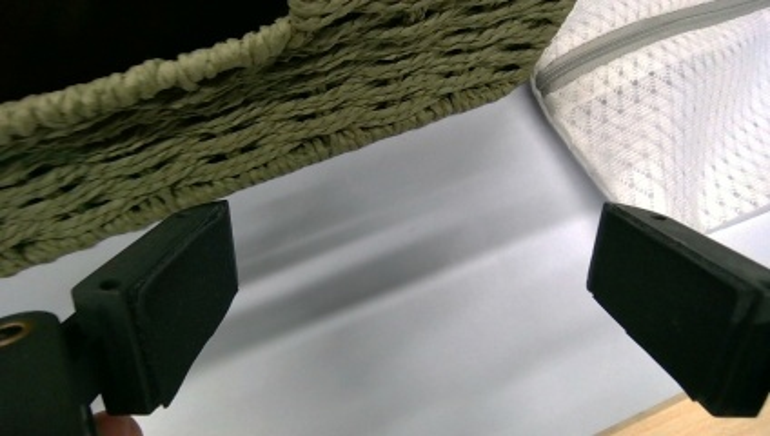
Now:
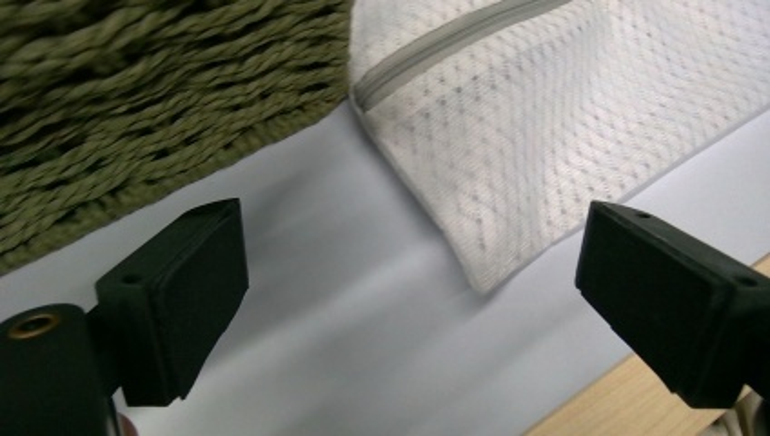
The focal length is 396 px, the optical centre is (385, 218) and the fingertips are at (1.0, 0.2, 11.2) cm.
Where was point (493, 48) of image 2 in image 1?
[669, 49]
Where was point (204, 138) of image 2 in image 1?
[416, 98]
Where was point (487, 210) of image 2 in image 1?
[658, 187]
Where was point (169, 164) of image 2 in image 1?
[385, 115]
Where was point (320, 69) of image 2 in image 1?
[523, 50]
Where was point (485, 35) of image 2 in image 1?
[661, 38]
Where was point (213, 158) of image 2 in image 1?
[415, 117]
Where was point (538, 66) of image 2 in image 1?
[709, 69]
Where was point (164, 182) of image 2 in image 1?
[374, 131]
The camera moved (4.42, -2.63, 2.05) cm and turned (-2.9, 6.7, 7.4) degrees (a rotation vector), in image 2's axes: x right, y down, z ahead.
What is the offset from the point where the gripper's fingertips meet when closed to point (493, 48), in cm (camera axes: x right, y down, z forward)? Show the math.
In image 1: (669, 49)
Lens distortion: small
Corrected for the turn = (669, 49) rotated by (2.9, -6.7, -7.4) degrees = (586, 7)
Parallax in x = 586 - 493 = 93 px
Pixels from centre = 586 - 385 = 201 px
Depth = (focal length × move right - pixels from centre × move ahead) / parallax = (396 × 4.42 - 201 × 2.05) / 93 = (1750.32 - 412.05) / 93 = 1338.27 / 93 = 14.4 cm
Right of the camera = (x - centre x) × depth / focal length = (493 - 385) × 14.4 / 396 = 3.9 cm
Down from the camera = (y - centre y) × depth / focal length = (48 - 218) × 14.4 / 396 = -6.2 cm
From the fingertips = (right, down, depth) - fingertips = (3.9, -6.2, 14.4) - (1.0, 0.2, 11.2) = (2.9, -6.4, 3.2) cm
Between the fingers? no
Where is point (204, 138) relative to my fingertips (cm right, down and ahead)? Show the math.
In image 1: (416, 98)
Lens distortion: small
Corrected for the turn = (416, 98) rotated by (2.9, -6.7, -7.4) degrees = (353, 76)
Parallax in x = 353 - 204 = 149 px
Pixels from centre = 353 - 385 = -32 px
Depth = (focal length × move right - pixels from centre × move ahead) / parallax = (396 × 4.42 - (-32) × 2.05) / 149 = (1750.32 - (-65.6)) / 149 = 1815.92 / 149 = 12.2 cm
Right of the camera = (x - centre x) × depth / focal length = (204 - 385) × 12.2 / 396 = -5.6 cm
Down from the camera = (y - centre y) × depth / focal length = (138 - 218) × 12.2 / 396 = -2.5 cm
From the fingertips = (right, down, depth) - fingertips = (-5.6, -2.5, 12.2) - (1.0, 0.2, 11.2) = (-6.6, -2.7, 1.0) cm
Between the fingers? no
